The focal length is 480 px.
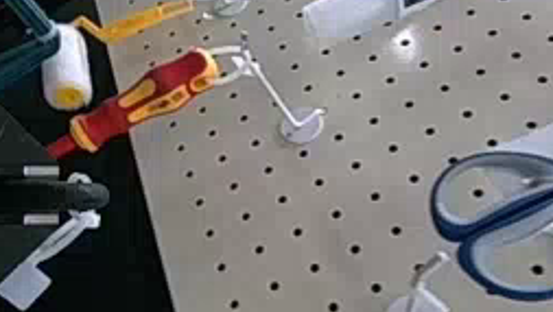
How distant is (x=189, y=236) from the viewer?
1.129ft

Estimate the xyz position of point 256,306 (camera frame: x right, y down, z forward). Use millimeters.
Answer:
(-13, 98, 302)

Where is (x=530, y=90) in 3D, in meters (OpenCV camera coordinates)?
(0.178, -0.046, 0.349)

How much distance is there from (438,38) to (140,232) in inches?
11.17

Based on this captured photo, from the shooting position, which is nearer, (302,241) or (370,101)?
(302,241)

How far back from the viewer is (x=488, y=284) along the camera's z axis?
19.9 cm

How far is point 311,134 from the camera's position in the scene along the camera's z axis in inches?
14.48

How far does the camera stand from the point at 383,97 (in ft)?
1.230

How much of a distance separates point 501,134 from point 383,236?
110mm

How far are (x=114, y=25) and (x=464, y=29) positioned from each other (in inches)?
12.27

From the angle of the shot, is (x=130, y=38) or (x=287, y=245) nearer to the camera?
(x=287, y=245)

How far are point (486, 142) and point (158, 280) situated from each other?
250mm

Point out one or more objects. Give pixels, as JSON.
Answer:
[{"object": "pale tag", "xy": [25, 284]}]

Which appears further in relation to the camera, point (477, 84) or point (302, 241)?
point (477, 84)

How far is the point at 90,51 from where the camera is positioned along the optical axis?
0.518 meters

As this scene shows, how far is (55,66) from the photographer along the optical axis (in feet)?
1.409

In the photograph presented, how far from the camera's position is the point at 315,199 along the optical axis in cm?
33.7

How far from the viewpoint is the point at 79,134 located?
29.1 cm
